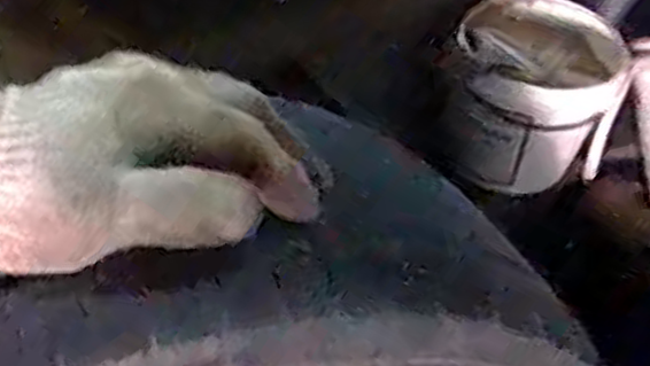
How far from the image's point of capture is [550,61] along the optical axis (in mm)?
710

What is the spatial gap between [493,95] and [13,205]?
17.66 inches

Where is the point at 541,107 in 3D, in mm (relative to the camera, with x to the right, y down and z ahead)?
(156, -56, 656)

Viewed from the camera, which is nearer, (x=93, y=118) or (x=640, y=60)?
(x=93, y=118)

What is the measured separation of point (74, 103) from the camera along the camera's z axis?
11.81 inches

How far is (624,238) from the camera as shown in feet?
2.626

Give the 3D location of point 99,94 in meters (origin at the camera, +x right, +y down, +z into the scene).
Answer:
(-0.081, -0.032, 0.301)

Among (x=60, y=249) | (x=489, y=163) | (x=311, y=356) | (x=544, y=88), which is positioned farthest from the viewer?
(x=489, y=163)

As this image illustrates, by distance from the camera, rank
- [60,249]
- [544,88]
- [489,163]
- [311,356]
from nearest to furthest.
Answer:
[60,249] < [311,356] < [544,88] < [489,163]

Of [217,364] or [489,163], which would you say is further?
[489,163]

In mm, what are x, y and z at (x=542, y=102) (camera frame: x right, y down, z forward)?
(156, -59, 653)

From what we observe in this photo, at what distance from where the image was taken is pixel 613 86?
2.144 ft

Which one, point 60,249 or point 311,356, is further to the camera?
point 311,356

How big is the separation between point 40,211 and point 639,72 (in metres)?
0.596

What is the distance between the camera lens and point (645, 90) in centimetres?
75.8

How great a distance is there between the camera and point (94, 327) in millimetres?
299

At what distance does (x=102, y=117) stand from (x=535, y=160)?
1.540 ft

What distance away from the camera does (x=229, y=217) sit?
30.2cm

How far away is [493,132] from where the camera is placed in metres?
0.688

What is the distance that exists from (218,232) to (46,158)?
66 millimetres

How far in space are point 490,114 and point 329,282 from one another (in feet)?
1.200

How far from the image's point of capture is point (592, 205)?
0.811 m

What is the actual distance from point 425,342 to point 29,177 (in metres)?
0.175
